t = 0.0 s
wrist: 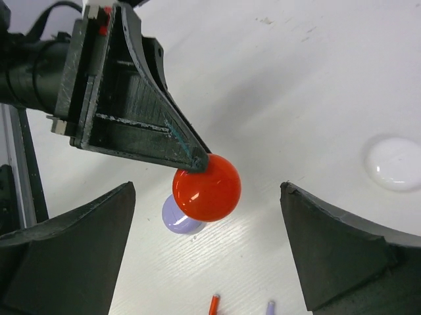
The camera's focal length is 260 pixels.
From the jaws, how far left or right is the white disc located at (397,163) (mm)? 168 mm to the right
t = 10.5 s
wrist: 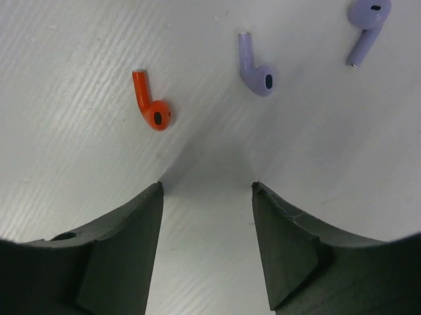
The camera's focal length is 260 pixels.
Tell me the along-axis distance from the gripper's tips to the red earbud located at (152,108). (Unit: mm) approx. 17 mm
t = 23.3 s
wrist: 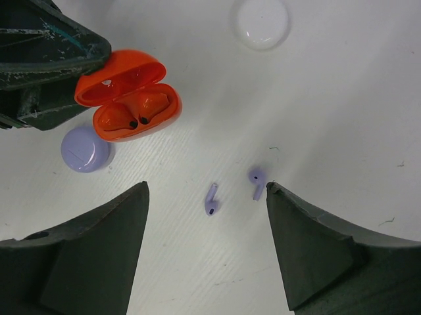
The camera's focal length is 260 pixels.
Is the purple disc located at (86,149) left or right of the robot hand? left
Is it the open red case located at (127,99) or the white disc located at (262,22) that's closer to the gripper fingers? the open red case
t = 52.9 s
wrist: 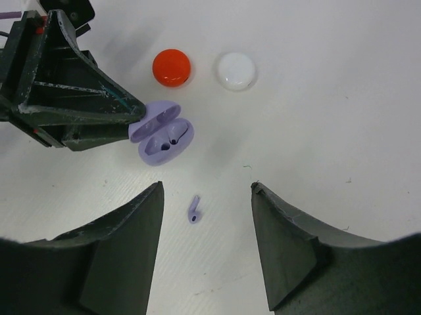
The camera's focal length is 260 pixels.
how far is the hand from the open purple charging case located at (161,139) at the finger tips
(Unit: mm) approx. 70 mm
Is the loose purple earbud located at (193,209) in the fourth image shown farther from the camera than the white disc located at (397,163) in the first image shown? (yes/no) yes
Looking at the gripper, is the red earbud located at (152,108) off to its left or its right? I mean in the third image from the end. left
